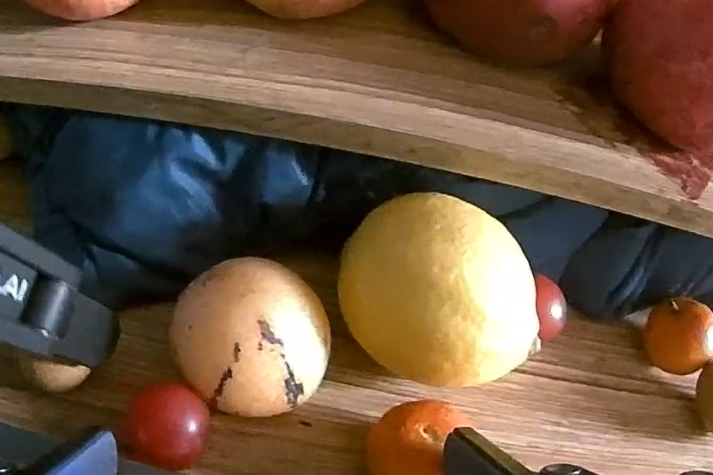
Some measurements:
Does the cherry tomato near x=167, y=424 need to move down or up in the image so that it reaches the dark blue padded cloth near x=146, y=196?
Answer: up
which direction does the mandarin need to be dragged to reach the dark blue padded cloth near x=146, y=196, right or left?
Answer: left
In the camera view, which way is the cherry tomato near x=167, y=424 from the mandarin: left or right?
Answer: left
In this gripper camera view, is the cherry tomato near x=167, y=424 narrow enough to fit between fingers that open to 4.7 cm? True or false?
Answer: True.
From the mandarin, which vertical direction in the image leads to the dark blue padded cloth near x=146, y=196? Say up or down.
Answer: up
